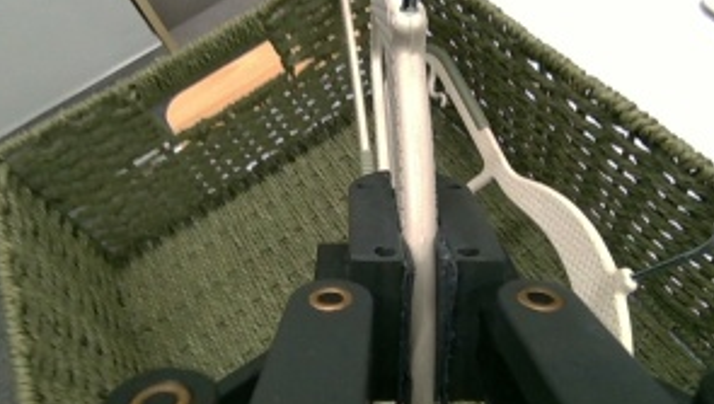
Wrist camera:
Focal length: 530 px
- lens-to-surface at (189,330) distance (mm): 324
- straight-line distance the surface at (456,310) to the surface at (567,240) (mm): 142
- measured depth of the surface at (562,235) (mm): 210
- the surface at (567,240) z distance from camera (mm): 206
